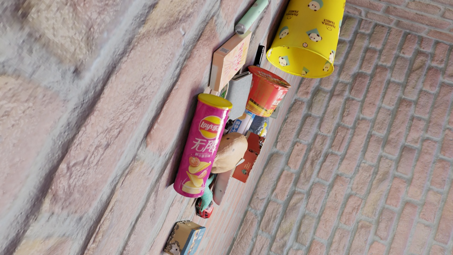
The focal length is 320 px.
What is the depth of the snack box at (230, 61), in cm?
71.0
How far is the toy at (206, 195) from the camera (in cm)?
94.8
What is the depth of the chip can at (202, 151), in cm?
67.1
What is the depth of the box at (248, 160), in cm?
104.6
